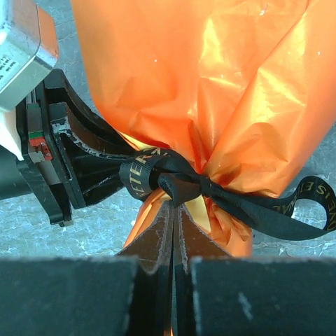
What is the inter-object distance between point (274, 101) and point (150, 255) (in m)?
0.121

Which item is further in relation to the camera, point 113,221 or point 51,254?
point 51,254

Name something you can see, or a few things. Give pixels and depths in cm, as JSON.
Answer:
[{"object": "black ribbon", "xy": [165, 183], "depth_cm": 16.3}]

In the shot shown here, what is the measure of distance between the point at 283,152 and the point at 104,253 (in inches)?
9.69

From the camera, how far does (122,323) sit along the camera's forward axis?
3.0cm

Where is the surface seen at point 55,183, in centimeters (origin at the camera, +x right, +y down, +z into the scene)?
(-7.5, 1.0, 18.4)

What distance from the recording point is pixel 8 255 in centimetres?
38.2

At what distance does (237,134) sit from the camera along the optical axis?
17.0 centimetres

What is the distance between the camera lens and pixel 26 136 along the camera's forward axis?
0.498ft

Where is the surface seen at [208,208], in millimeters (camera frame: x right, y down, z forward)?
(28, 28, 184)

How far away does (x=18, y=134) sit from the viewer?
151mm

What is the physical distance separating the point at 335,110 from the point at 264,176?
0.057 m

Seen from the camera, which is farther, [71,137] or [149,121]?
[149,121]

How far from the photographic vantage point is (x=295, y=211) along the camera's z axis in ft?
0.820

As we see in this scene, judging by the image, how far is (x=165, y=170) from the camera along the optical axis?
177 millimetres

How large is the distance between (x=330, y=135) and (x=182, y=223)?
195mm

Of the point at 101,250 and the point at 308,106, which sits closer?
the point at 308,106

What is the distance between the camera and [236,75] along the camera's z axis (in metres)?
0.197
